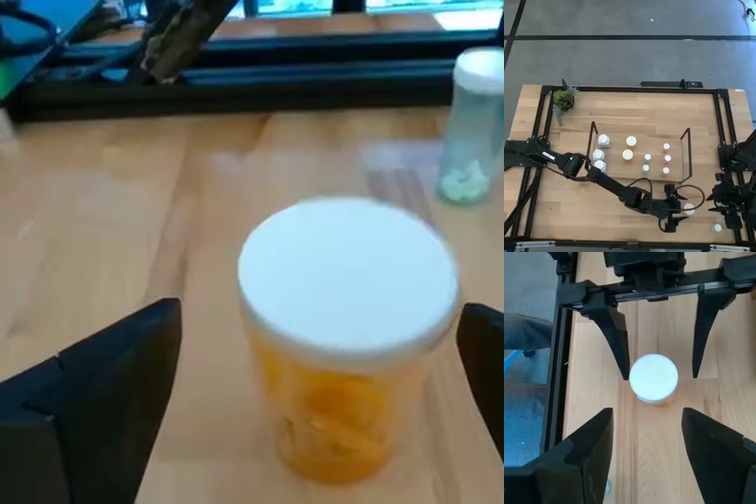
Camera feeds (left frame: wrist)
Q1. my fingertips and the white cap at (x=347, y=342): how far apart, in mm?
A1. 23 millimeters

Q2. State the distance between the gripper fingertips and the teal bottle at (x=481, y=123). Use mm.
A2. 128 millimeters

